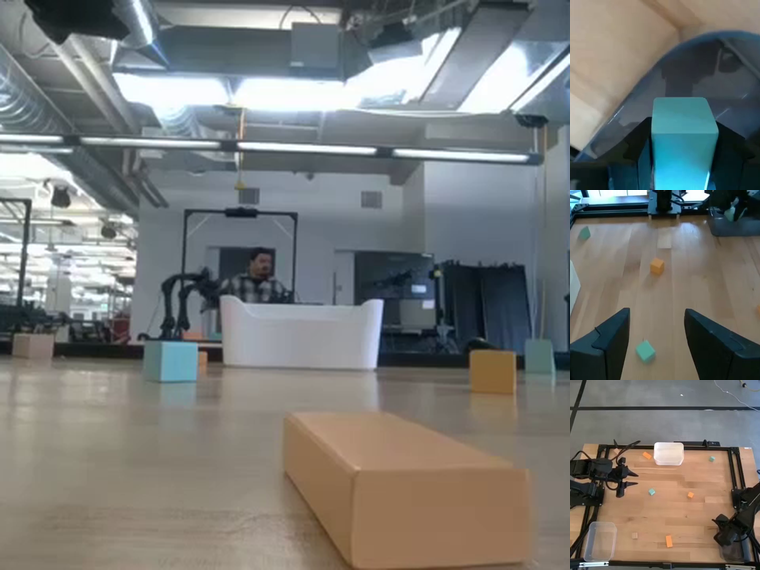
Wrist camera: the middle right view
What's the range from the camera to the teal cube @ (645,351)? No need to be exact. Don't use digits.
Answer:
thirteen inches
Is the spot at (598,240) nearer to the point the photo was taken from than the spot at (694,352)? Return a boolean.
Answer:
false
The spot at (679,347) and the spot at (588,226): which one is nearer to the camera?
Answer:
the spot at (679,347)
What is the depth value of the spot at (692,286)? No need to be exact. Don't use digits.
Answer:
nineteen inches
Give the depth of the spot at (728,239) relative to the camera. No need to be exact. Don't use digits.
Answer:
twenty-four inches
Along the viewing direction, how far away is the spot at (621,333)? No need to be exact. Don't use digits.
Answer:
three inches
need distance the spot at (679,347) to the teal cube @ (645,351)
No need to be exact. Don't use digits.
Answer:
three inches
